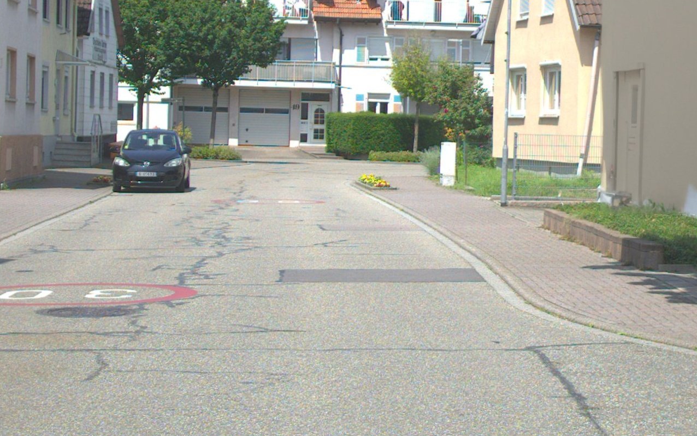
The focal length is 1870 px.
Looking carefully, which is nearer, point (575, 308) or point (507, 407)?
point (507, 407)

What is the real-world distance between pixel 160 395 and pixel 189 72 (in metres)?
64.6

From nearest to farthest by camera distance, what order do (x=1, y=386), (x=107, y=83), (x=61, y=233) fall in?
(x=1, y=386) < (x=61, y=233) < (x=107, y=83)

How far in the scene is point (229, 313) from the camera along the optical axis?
15623 mm

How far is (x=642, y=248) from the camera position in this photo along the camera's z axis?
20518mm

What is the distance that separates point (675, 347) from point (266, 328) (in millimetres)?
3208

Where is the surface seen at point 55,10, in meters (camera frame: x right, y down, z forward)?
(-7.44, -5.23, 47.42)

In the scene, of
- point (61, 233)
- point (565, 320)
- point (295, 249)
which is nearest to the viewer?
point (565, 320)

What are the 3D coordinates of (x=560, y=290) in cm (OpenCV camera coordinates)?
(198, 68, 1749)

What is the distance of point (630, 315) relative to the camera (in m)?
15.4

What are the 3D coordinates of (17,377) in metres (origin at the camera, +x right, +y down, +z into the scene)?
(-2.05, 0.98, 11.64)

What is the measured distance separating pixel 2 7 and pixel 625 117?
16.8 metres

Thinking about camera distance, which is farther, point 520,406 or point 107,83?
point 107,83

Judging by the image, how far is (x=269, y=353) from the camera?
1290 cm

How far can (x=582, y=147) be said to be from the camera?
49.6 meters

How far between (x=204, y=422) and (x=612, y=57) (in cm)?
3937

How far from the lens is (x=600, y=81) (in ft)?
159

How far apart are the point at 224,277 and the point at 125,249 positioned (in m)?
4.50

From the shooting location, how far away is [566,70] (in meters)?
51.7

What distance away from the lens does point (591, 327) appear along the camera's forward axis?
14731 millimetres

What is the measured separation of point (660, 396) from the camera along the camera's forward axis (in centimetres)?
1093

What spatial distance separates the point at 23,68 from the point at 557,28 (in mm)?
16702

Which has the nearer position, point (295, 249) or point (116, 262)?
point (116, 262)
